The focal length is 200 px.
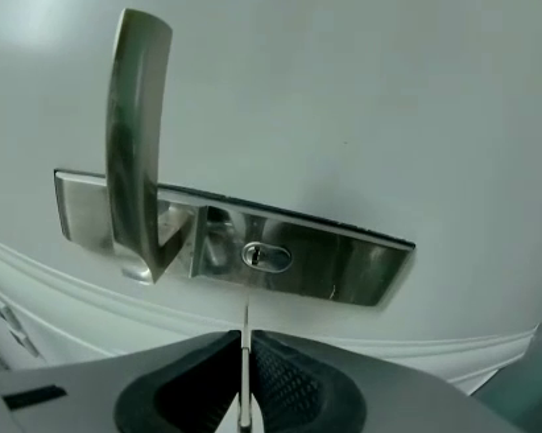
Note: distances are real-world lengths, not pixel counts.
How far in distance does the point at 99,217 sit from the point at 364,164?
213 millimetres

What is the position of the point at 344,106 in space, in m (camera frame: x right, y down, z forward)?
(0.051, -0.076, 0.128)

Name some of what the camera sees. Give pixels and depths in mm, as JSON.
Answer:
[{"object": "key", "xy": [244, 312], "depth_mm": 184}, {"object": "keyhole", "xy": [264, 255], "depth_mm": 153}, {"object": "steel lock plate", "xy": [343, 264], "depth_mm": 164}]

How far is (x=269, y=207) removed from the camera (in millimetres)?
147

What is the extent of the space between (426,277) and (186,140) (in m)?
0.27

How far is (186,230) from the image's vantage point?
0.450ft

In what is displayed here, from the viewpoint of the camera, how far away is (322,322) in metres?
0.20

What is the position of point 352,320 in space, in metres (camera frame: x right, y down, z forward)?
(0.094, 0.114, 0.201)

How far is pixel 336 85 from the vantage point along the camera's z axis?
12.2 cm

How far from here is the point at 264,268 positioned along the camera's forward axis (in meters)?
0.16

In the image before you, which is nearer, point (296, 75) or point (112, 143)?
point (112, 143)

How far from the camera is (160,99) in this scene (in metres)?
0.07

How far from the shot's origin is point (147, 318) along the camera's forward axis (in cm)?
17.6

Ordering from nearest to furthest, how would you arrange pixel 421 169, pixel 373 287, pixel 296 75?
pixel 296 75 → pixel 421 169 → pixel 373 287

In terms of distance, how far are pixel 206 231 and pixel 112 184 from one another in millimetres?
81

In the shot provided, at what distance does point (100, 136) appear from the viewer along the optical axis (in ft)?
0.39

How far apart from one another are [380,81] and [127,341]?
34.9cm

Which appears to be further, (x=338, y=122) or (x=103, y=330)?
(x=103, y=330)
